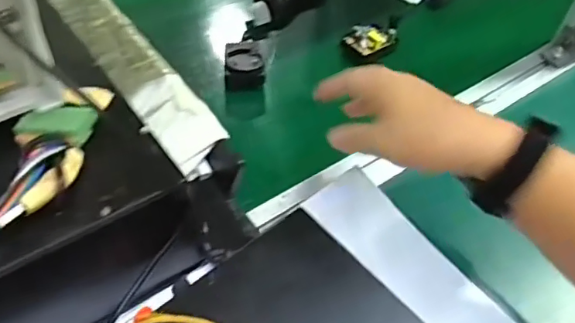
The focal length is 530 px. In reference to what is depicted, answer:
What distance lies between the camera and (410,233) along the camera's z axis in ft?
1.392

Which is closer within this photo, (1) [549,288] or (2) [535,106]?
(1) [549,288]

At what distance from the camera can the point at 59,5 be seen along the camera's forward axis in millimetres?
510

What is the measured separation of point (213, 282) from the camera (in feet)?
1.094

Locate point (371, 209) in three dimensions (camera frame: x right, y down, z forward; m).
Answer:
(0.069, 0.039, 0.434)

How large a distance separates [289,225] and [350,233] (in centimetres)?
8.5

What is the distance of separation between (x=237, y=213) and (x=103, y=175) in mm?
134

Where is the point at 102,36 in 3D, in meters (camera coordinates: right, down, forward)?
(-0.168, -0.114, 0.488)

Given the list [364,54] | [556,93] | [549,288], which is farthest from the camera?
[556,93]

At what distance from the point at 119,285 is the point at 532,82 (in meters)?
0.477

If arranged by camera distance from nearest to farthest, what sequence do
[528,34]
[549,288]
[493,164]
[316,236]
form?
[493,164] → [316,236] → [549,288] → [528,34]

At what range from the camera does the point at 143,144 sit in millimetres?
332

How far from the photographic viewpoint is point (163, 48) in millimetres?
864

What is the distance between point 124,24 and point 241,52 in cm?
11.4

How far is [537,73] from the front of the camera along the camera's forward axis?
591 mm

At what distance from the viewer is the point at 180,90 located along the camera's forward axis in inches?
17.52

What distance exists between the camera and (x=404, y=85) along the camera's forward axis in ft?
1.106

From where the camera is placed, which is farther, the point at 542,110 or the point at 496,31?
the point at 496,31

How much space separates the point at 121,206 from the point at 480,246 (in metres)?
0.298

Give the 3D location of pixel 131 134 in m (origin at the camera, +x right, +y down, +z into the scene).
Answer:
(-0.097, -0.017, 0.335)

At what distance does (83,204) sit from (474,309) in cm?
28.4

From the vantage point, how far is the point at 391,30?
1.899 ft
